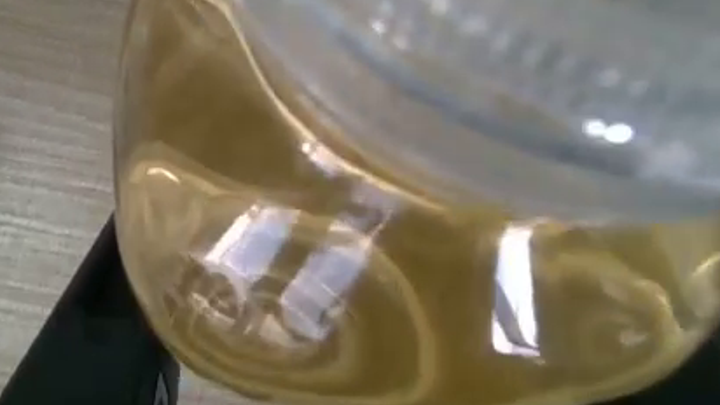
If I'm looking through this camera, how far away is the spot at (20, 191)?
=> 6.5 inches
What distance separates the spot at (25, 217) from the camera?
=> 6.4 inches
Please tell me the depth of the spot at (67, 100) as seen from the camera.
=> 7.0 inches
